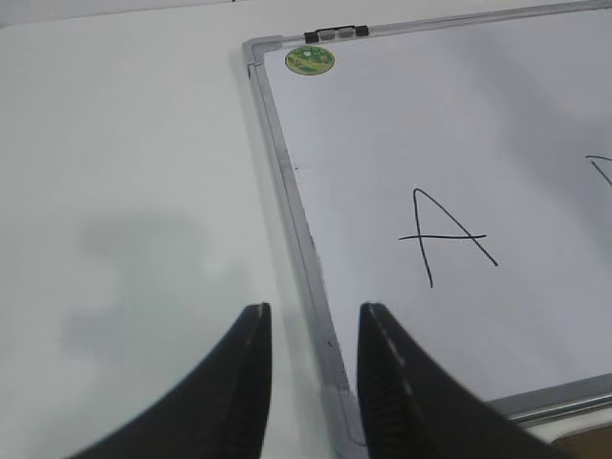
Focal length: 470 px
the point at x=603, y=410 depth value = 32 centimetres.
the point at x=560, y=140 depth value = 47 centimetres.
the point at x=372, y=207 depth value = 42 centimetres.
